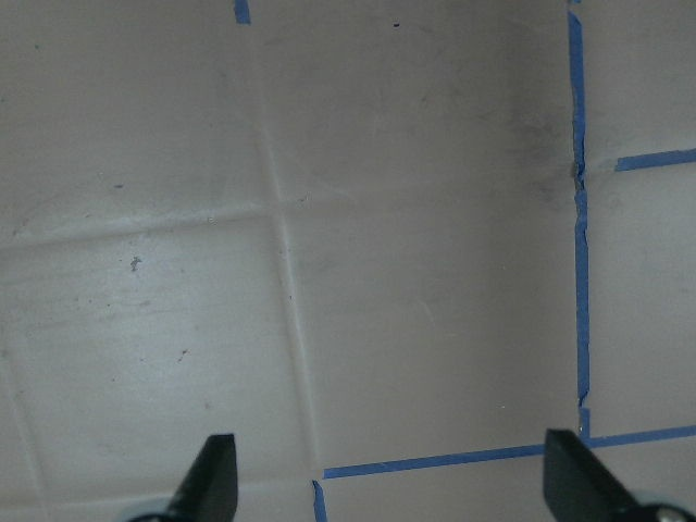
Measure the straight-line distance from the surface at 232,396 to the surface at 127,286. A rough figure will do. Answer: 127 millimetres
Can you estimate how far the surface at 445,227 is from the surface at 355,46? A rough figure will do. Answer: 155 millimetres
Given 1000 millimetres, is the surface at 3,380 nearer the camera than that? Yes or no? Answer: Yes
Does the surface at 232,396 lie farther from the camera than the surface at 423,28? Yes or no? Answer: Yes
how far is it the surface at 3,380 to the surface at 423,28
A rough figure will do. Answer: 449 millimetres
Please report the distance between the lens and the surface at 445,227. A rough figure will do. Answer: 405 millimetres
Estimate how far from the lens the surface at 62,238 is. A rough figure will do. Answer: 406 millimetres
